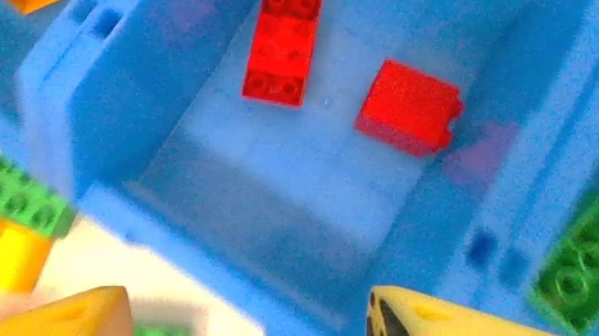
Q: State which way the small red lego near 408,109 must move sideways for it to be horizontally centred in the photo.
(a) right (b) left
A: b
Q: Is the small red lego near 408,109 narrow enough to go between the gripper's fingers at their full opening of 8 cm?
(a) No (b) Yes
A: b
